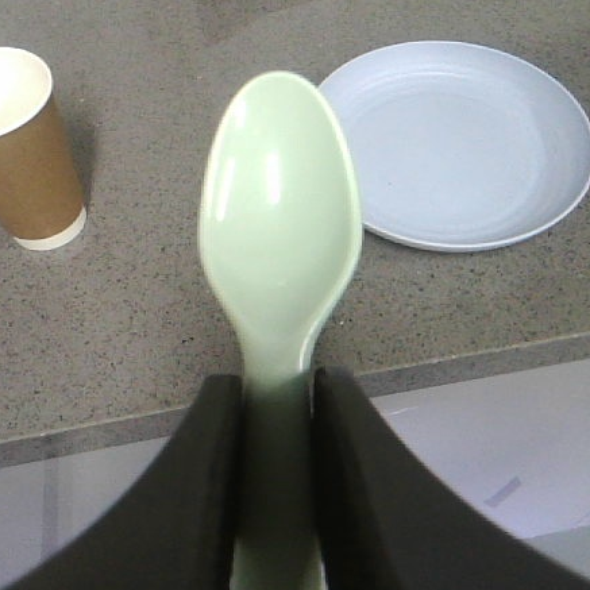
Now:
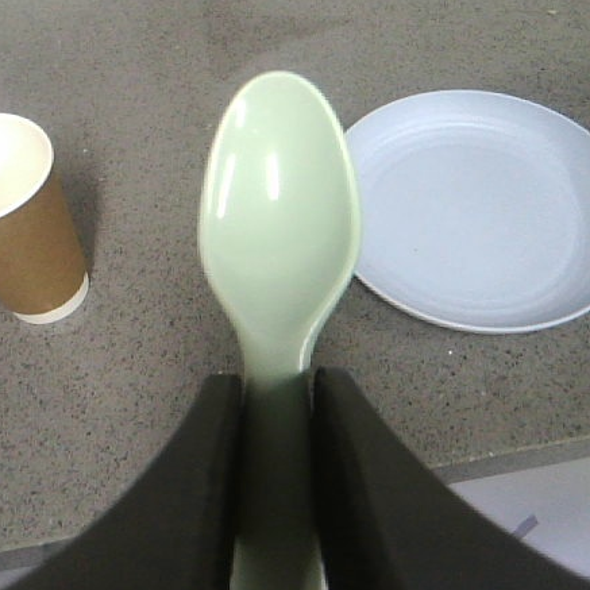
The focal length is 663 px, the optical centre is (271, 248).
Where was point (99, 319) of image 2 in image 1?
[96, 246]
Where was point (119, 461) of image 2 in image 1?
[115, 365]
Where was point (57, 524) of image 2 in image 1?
[58, 418]
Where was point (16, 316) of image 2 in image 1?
[19, 243]
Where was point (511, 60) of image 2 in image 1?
[483, 17]
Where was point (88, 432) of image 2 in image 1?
[86, 341]
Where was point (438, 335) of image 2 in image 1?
[408, 257]
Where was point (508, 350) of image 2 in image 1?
[472, 269]
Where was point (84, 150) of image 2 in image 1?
[81, 99]
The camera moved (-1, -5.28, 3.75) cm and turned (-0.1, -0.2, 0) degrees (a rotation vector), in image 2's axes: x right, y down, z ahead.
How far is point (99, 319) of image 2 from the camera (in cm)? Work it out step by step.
Same point in image 1: (96, 246)
Lens distortion: small
Without the rotation = (96, 246) rotated by (0.1, 0.2, 0) degrees = (98, 245)
Shift in y = 245 - 319 = -74 px
Pixels from centre = 245 - 248 = -3 px
Depth = (focal length * move down - pixels from centre * move ahead) / shift = (663 * (-5.28) - (-3) * 3.75) / (-74) = (-3500.64 - (-11.25)) / (-74) = -3489.39 / (-74) = 47.2 cm
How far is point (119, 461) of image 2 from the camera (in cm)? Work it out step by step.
Same point in image 1: (115, 365)
Lens distortion: small
Without the rotation = (115, 365) rotated by (0.1, 0.2, 0) degrees = (117, 364)
Shift in y = 364 - 461 = -97 px
Pixels from centre = 364 - 248 = 116 px
Depth = (focal length * move down - pixels from centre * move ahead) / shift = (663 * (-5.28) - 116 * 3.75) / (-97) = (-3500.64 - 435) / (-97) = -3935.64 / (-97) = 40.6 cm
